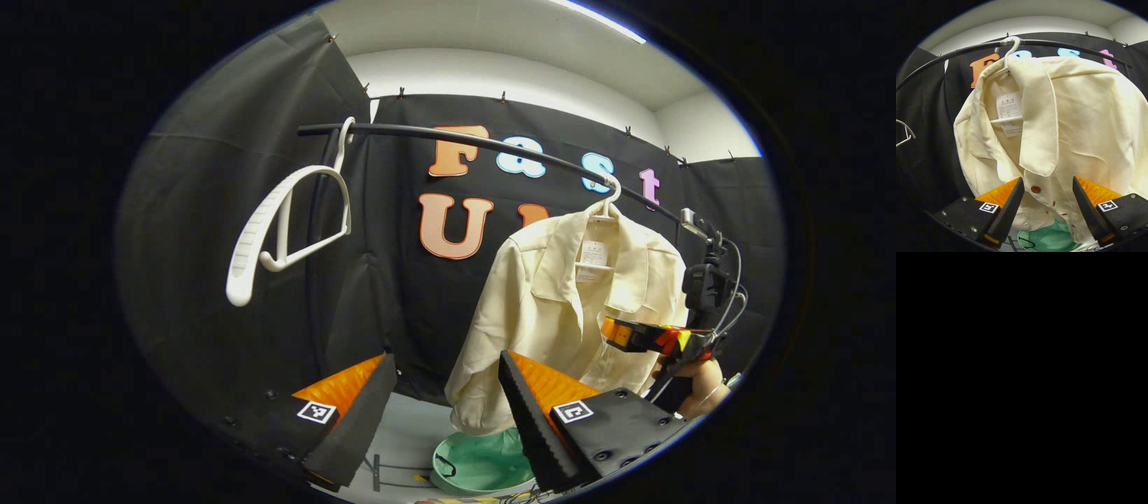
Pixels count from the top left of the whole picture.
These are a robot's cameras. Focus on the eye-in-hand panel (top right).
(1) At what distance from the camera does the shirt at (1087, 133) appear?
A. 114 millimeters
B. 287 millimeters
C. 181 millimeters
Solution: A
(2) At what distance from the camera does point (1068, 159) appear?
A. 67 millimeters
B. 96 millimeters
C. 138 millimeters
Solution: C
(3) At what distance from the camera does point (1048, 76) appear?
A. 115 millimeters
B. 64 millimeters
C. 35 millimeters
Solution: A
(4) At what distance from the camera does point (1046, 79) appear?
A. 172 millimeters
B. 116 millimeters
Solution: B
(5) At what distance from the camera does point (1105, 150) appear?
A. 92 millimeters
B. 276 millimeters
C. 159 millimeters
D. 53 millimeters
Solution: A
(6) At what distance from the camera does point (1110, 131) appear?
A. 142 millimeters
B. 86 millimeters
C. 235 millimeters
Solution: B
